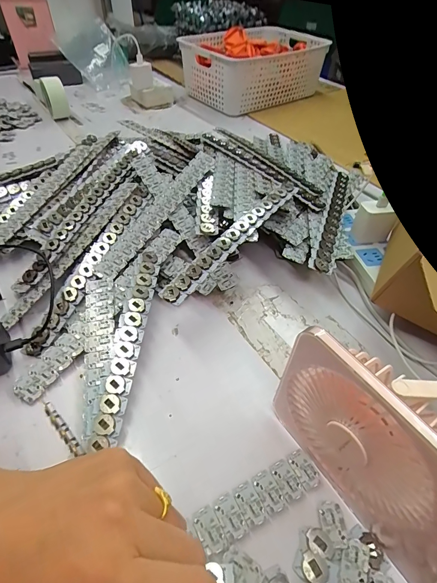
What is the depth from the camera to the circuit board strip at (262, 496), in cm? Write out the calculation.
Opposite edges: (198, 539), (311, 461)
Actual size across the line of sight ~ 10.9 cm
Size in the image = sqrt((311 - 198)**2 + (539 - 461)**2) = 137 px
Focal length ~ 330 px
Distance from the camera = focal length * actual size / size in the image = 330 * 10.9 / 137 = 26.3 cm
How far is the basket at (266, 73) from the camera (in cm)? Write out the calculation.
Opposite edges: (182, 65), (329, 48)
Actual size across the line of sight ~ 39.4 cm
Size in the image = sqrt((329 - 182)**2 + (65 - 48)**2) = 148 px
Distance from the camera = focal length * actual size / size in the image = 330 * 39.4 / 148 = 87.9 cm
